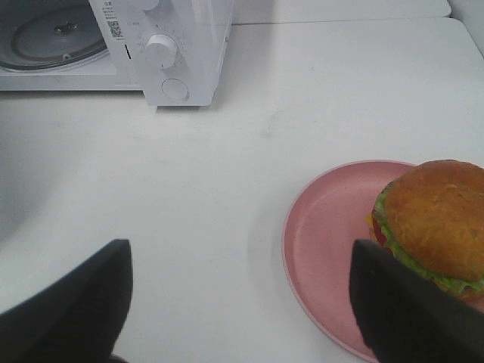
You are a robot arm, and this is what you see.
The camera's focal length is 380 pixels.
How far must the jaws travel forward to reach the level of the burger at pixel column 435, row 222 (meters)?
0.134
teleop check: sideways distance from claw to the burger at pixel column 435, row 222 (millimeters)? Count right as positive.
140
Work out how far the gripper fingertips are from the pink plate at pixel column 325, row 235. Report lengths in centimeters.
28.1
